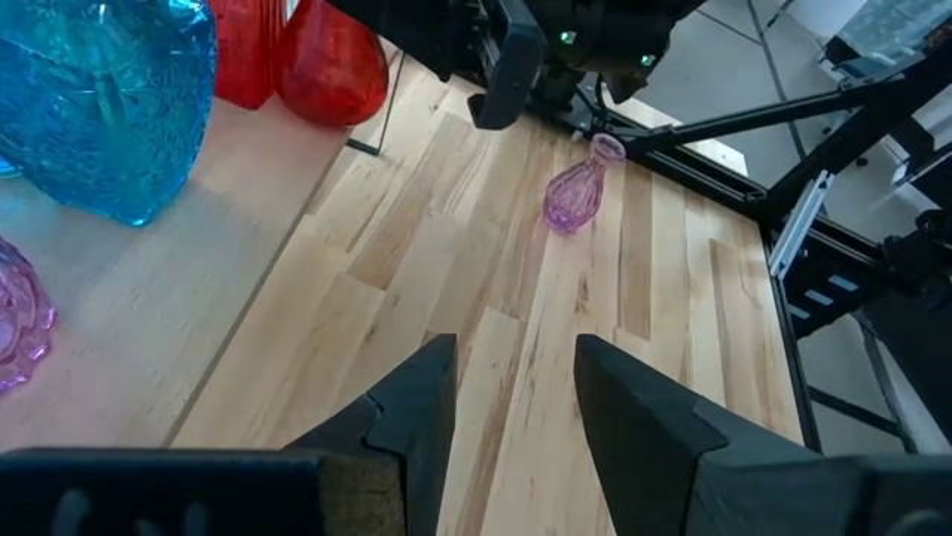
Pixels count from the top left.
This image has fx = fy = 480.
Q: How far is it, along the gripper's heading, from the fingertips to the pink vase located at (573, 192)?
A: 41.9 cm from the fingertips.
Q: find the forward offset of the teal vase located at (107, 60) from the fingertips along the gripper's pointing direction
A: The teal vase located at (107, 60) is 8.0 cm ahead.
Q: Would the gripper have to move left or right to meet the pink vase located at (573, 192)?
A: Right, I think.
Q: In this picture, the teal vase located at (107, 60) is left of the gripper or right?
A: Left, that's it.
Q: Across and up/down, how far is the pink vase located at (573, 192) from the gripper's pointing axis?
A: The alignment correction needed for the pink vase located at (573, 192) in the gripper frame is 8.9 cm right and 4.1 cm down.
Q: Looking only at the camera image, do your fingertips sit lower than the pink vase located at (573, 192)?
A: Yes.
